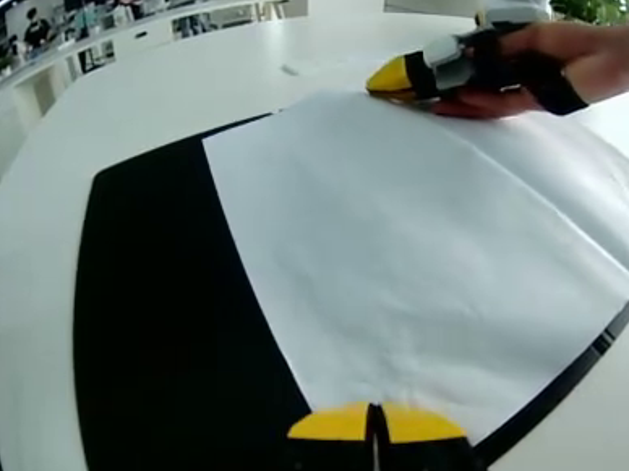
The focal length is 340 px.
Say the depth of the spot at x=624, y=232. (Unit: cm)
16.1 centimetres

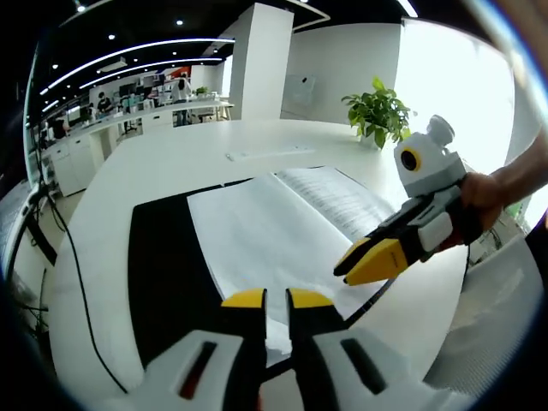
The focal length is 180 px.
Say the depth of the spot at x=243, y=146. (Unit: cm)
55.4 centimetres

